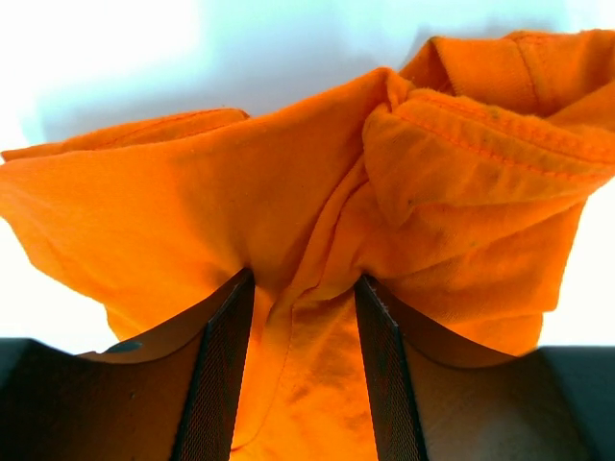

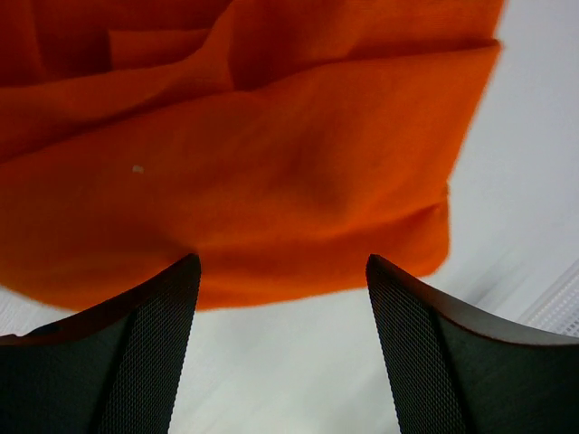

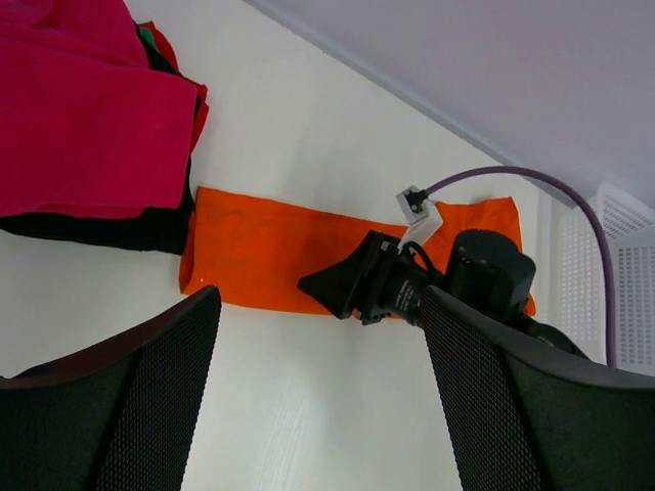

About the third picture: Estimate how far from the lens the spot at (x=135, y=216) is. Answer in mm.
About 405 mm from the camera.
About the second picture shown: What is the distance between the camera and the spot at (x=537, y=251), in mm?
614 mm from the camera.
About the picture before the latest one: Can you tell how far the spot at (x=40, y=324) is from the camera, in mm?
294 mm.
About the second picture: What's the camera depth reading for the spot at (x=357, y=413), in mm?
It's 649 mm away.
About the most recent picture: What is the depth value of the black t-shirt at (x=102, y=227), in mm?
The black t-shirt at (x=102, y=227) sits about 405 mm away.
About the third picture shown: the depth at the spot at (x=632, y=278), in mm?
Looks like 845 mm.
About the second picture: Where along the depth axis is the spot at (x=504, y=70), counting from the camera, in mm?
It's roughly 368 mm from the lens.
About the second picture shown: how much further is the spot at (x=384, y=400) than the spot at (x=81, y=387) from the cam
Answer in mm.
Approximately 606 mm.
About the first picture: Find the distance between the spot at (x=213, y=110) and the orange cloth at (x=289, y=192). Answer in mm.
roughly 40 mm
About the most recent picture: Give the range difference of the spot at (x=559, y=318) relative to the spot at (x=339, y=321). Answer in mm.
About 194 mm further away.
